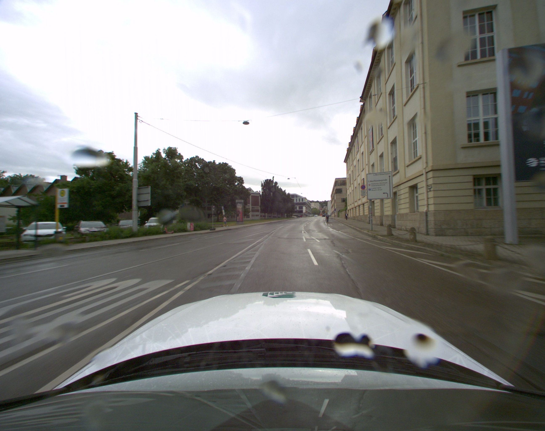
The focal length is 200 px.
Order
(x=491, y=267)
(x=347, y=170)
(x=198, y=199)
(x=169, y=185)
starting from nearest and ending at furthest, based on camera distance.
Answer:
(x=491, y=267), (x=169, y=185), (x=198, y=199), (x=347, y=170)

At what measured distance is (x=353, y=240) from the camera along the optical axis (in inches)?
461

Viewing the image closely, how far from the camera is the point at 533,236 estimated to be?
9.67 metres

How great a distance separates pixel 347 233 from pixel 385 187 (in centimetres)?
528

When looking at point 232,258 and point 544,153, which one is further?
point 544,153

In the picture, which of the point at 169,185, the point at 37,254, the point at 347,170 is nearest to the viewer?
the point at 37,254

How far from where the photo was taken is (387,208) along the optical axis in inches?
814

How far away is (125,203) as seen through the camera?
2951 cm

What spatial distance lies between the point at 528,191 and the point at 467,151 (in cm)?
354

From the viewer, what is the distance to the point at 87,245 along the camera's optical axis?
12558 mm

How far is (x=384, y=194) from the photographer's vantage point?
1709 centimetres

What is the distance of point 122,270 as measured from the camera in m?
6.49

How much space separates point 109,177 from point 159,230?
1709cm

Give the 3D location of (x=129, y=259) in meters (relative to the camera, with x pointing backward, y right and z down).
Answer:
(-8.62, -6.19, 1.87)

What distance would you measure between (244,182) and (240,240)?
42.7 m

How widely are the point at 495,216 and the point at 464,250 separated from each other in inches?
256

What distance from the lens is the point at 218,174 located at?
2406 inches

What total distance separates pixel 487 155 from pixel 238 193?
47706 mm

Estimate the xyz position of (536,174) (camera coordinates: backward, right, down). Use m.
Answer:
(-8.16, 10.40, -1.59)

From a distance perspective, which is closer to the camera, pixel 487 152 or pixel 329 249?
pixel 329 249

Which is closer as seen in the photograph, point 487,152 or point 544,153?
point 544,153

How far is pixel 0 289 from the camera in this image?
16.5ft

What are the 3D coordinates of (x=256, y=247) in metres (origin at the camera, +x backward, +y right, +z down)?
(-9.91, -0.94, 1.60)
